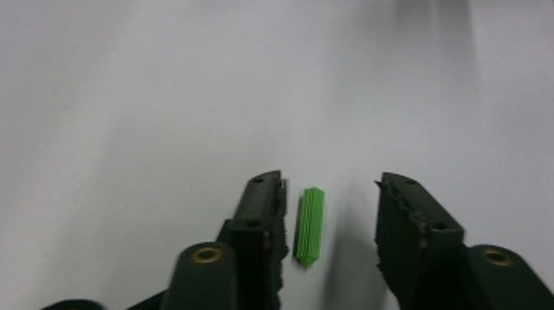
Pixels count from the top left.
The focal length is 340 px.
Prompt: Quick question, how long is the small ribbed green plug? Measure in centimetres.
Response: 2.7 centimeters

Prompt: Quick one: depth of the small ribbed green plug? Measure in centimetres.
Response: 11.1 centimeters

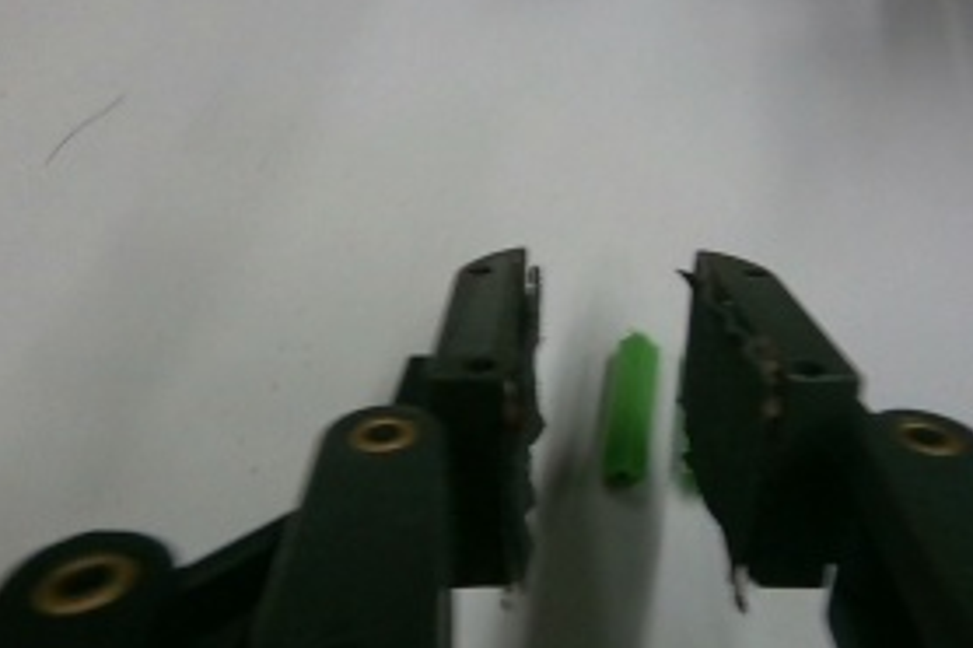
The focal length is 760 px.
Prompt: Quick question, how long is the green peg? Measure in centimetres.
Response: 2.6 centimeters

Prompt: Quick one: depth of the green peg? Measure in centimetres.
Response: 12.2 centimeters

